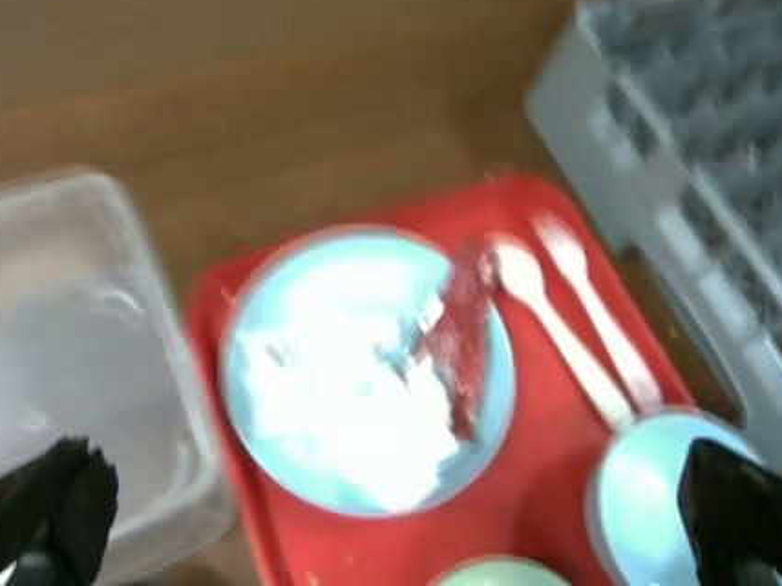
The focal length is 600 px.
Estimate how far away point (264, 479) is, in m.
0.358
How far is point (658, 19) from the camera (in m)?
0.464
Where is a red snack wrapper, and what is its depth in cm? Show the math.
Location: (455, 340)
Opposite edges: (422, 335), (486, 341)
Span in pixels = √((486 - 422)² + (341 - 335)²) = 64 px
Physical span ≈ 4.2 cm
Distance from the camera = focal length · physical span / span in pixels = 600 · 4.2 / 64 = 39.4 cm
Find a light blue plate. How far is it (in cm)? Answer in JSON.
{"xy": [366, 272], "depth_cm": 41.7}
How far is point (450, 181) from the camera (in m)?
0.476
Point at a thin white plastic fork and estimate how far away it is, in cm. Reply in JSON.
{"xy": [556, 236], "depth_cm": 45.5}
